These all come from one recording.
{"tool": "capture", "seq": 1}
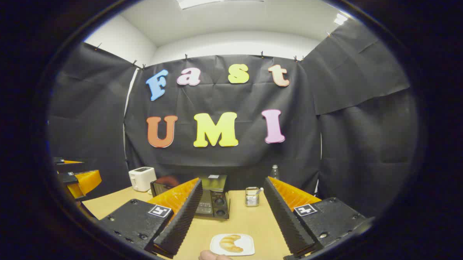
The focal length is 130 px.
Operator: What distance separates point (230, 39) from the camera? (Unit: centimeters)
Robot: 167.6 centimetres
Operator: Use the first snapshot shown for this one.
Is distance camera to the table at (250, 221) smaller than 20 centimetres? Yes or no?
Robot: No
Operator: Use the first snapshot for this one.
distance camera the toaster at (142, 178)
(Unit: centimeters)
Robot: 59.3 centimetres
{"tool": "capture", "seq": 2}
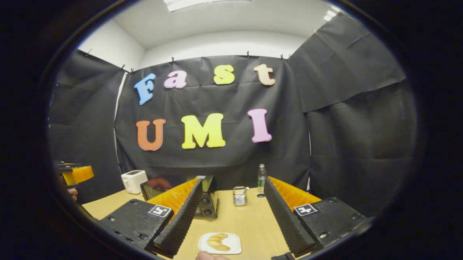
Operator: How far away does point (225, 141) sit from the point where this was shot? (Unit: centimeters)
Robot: 97.6 centimetres
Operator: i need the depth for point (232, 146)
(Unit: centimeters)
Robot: 95.4 centimetres
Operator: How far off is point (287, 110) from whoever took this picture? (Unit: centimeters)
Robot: 100.3 centimetres
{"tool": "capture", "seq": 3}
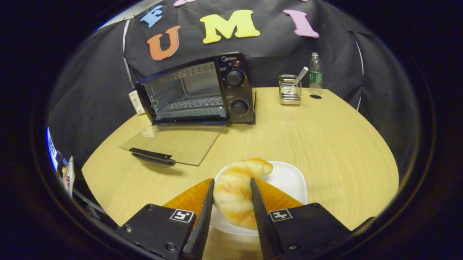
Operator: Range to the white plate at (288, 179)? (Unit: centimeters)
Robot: 15.9 centimetres
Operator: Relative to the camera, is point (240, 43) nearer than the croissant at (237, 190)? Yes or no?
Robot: No
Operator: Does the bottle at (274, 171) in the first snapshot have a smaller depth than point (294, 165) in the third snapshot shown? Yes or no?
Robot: No
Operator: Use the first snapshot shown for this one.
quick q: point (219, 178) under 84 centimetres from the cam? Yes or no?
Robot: Yes
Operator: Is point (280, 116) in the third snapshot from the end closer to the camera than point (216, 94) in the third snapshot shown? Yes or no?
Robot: No
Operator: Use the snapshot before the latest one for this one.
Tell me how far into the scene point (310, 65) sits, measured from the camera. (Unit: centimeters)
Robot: 80.1 centimetres
